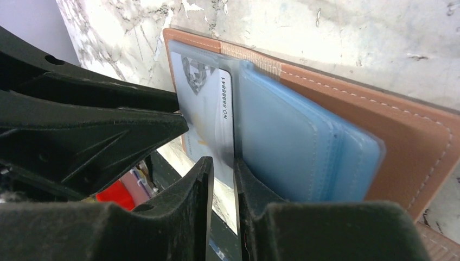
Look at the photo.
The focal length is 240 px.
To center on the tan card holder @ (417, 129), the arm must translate right.
